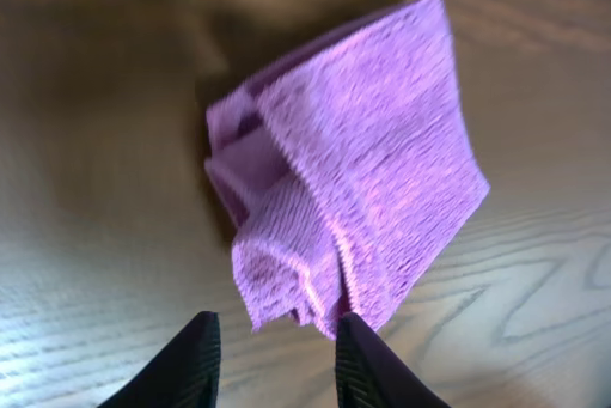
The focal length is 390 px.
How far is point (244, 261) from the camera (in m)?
0.151
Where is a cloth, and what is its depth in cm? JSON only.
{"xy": [344, 174], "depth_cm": 15.1}
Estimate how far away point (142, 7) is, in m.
0.170
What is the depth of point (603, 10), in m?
0.344
